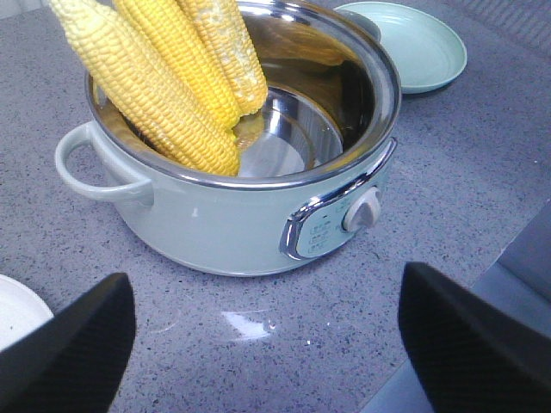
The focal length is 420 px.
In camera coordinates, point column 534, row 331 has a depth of 81mm.
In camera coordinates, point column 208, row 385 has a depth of 314mm.
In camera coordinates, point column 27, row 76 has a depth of 513mm.
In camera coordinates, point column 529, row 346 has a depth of 76mm.
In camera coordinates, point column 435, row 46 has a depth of 597mm.
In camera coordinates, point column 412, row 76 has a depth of 560mm.
